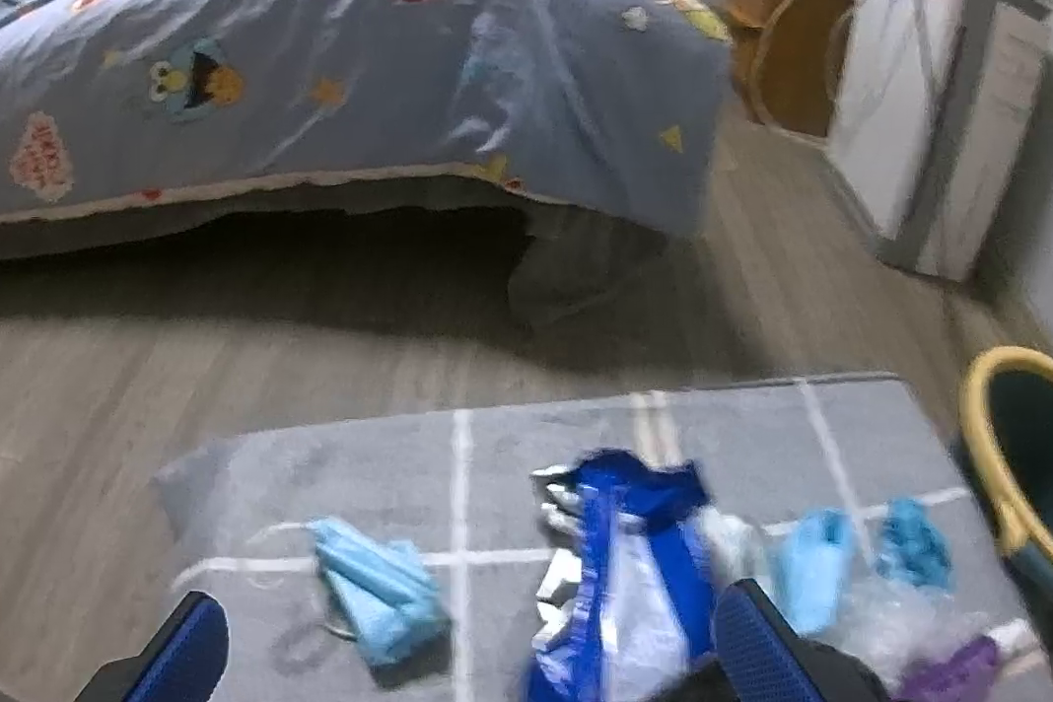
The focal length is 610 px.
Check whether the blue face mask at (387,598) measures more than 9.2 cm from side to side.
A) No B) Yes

A)

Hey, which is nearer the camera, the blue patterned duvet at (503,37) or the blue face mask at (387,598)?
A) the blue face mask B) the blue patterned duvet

A)

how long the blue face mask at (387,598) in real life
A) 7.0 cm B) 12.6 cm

A)

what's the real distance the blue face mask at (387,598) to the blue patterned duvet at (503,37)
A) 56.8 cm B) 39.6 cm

A)

